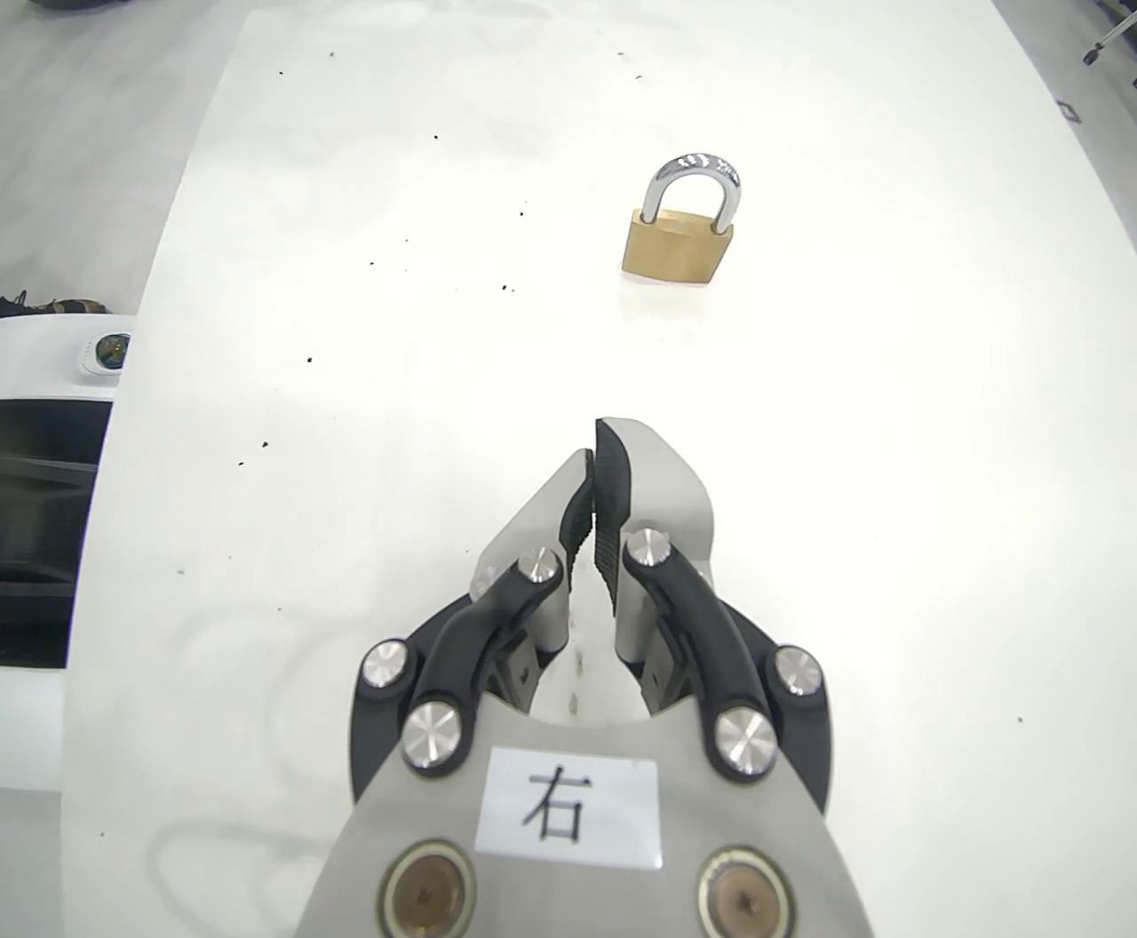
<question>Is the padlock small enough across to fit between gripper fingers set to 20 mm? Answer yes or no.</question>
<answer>No.</answer>
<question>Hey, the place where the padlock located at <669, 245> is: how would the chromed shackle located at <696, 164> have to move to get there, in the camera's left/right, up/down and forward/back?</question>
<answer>Left 3 mm, down 14 mm and forward 36 mm.</answer>
